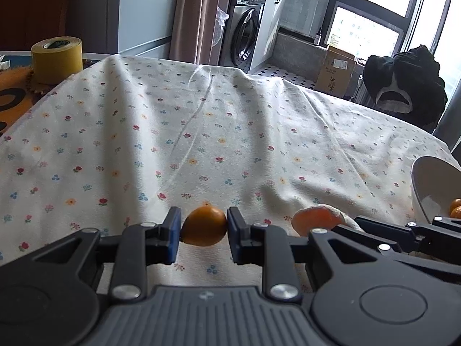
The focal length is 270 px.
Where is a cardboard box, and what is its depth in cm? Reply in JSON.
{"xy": [338, 66], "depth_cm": 213.1}
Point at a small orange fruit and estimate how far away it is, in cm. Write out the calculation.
Position in the image: (205, 225)
Edge pixels: (200, 246), (209, 205)
Span in pixels = √((209 − 200)² + (246 − 205)²) = 42 px
True span ≈ 2.2 cm
Depth = focal length × true span / span in pixels = 270 × 2.2 / 42 = 14.1 cm
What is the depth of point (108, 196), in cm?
20.4
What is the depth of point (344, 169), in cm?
28.0
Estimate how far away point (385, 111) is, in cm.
104.9
